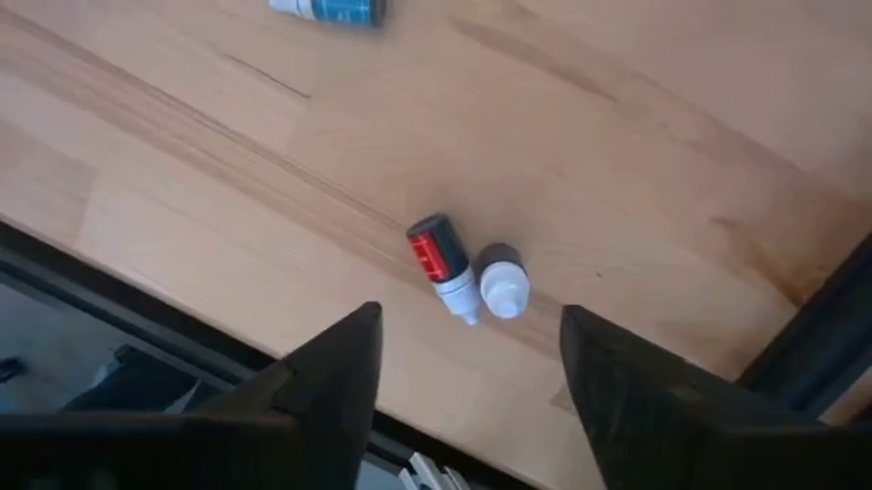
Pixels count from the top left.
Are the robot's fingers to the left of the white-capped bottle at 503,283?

Yes.

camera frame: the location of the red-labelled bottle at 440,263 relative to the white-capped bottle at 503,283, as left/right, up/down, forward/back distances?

23 mm left, 7 mm up, 12 mm forward.

